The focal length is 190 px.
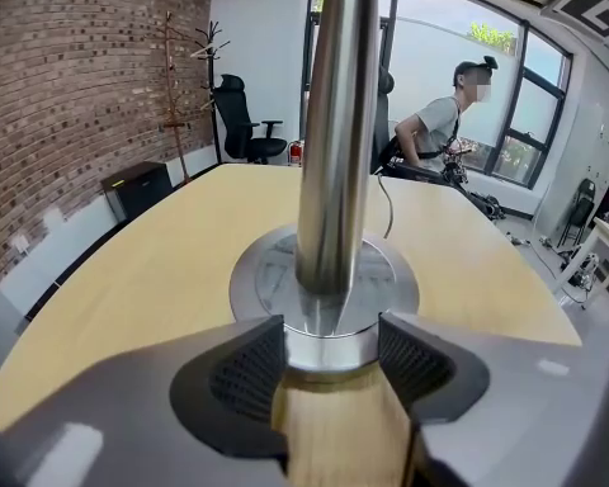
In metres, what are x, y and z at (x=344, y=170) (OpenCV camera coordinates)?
(0.019, -0.036, 0.088)

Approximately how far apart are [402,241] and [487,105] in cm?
281.6

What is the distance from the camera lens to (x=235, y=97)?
1.64m

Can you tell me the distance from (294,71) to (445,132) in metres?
1.76

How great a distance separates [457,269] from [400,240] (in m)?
0.08

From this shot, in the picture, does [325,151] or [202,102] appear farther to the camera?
[202,102]

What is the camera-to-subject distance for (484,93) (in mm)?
537

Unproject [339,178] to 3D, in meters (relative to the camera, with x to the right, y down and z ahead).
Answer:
(0.017, -0.033, 0.090)

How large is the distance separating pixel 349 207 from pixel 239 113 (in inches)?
87.51

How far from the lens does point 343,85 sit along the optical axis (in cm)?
6.8

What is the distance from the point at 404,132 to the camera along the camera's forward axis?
30.68 inches

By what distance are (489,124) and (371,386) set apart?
3.00 m

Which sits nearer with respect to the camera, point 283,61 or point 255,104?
point 283,61

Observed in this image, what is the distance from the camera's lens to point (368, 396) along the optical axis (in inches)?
4.01

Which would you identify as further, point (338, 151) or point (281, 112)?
point (281, 112)

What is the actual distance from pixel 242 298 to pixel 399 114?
2.51m

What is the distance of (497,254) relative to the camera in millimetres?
192

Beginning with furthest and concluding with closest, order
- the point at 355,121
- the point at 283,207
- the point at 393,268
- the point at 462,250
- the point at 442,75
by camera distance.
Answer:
the point at 442,75, the point at 283,207, the point at 462,250, the point at 393,268, the point at 355,121

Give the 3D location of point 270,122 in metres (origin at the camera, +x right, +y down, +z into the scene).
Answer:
(-0.414, -1.359, 1.914)

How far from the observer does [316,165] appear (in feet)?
0.30

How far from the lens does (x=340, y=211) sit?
0.10 m

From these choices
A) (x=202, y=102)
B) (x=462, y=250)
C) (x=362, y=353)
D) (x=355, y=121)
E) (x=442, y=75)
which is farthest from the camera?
(x=202, y=102)

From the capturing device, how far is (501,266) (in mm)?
174
